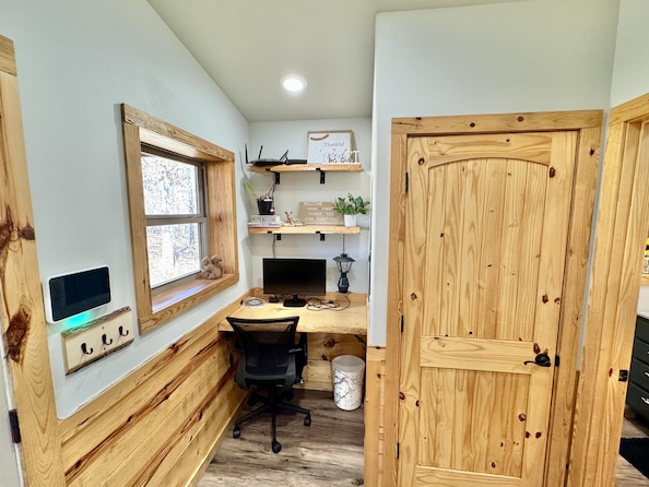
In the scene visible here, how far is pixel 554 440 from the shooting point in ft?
4.78

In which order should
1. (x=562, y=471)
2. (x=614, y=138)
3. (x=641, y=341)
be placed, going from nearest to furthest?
1. (x=614, y=138)
2. (x=562, y=471)
3. (x=641, y=341)

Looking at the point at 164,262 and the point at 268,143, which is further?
the point at 268,143

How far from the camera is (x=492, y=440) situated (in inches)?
60.0

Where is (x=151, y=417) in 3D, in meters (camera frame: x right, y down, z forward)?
(-0.85, 0.86, 1.39)

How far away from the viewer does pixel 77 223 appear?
1016 millimetres

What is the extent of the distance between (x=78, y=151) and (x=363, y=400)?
8.46 ft

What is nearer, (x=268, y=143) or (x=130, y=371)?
(x=130, y=371)

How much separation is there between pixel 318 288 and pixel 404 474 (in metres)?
1.39

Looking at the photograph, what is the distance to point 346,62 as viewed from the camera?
69.7 inches

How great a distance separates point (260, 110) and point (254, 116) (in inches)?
5.0

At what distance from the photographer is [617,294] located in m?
1.26

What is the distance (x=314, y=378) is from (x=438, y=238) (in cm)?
191

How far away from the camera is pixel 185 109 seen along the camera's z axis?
1619 mm

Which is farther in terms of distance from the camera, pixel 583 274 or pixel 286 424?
pixel 286 424

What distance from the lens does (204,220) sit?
2.23 meters

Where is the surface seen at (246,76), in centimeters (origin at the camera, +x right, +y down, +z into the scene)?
(-54, -114, 191)

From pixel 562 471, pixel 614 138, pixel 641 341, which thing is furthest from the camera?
pixel 641 341

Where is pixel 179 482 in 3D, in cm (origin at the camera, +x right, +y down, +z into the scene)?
(-83, 137, 162)

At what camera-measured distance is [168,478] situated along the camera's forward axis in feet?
5.01

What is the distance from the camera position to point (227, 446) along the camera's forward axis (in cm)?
203

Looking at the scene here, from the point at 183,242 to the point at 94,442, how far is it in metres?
1.24

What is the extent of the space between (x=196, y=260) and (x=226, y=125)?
1069 mm
